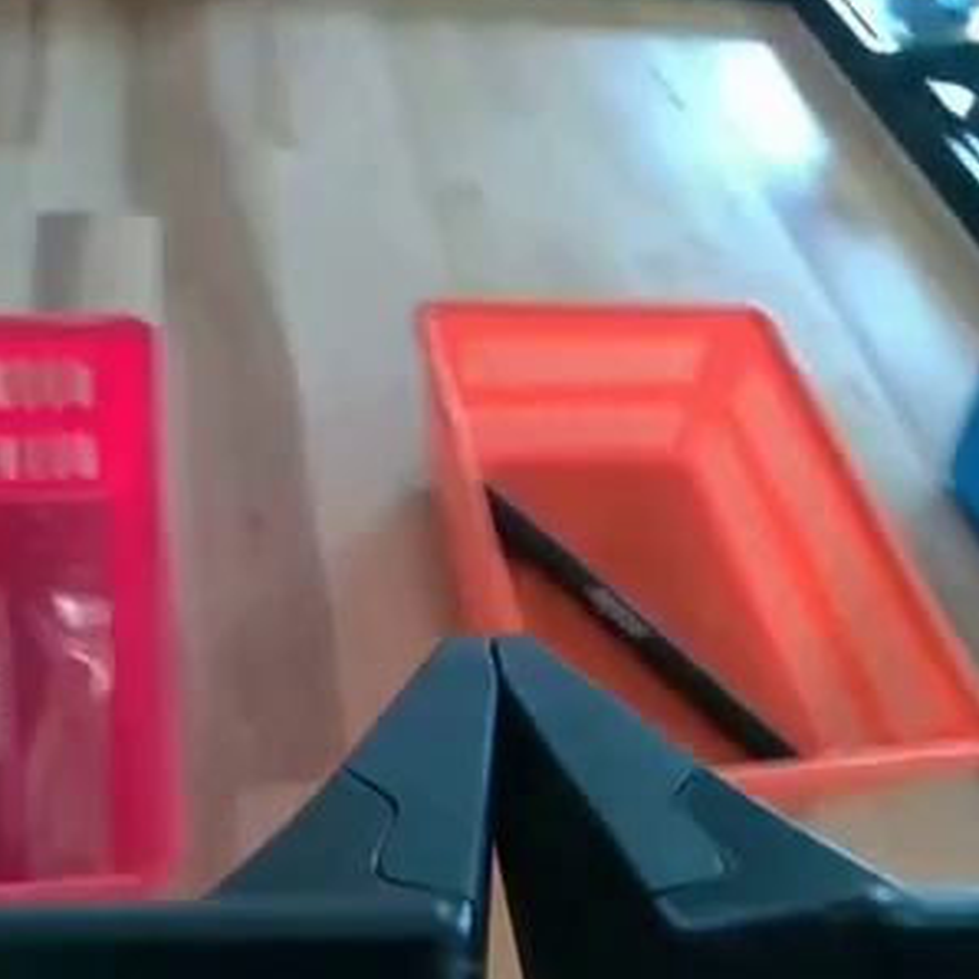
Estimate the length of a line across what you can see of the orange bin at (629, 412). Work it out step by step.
Physical span ≈ 15.5 cm
Edge pixels: (519, 304), (809, 797)
Apparent span = √((809 − 519)² + (797 − 304)²) = 572 px
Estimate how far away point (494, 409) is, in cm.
33.0
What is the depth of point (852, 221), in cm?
47.6
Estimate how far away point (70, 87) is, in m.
0.45
